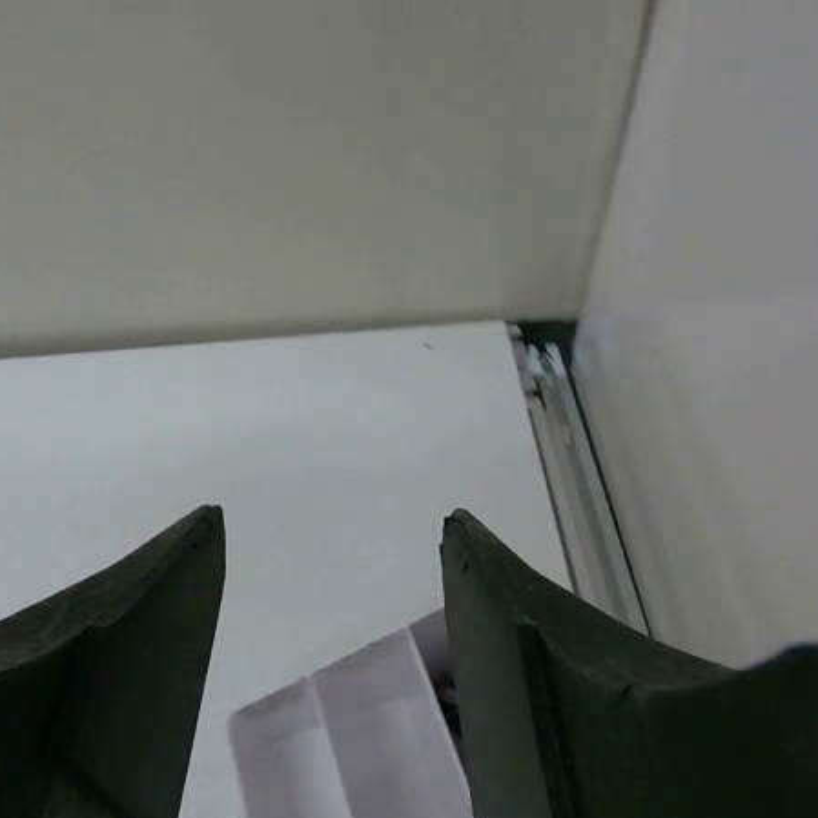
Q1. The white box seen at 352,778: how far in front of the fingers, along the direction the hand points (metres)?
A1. about 0.006 m

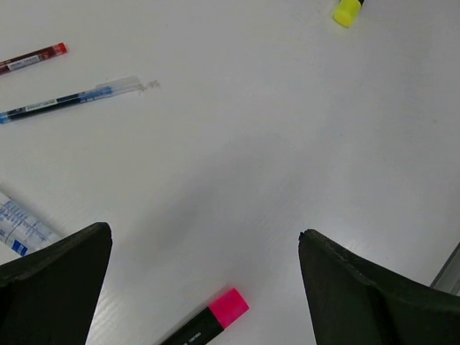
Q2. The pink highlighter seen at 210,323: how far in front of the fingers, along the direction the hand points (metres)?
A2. about 0.033 m

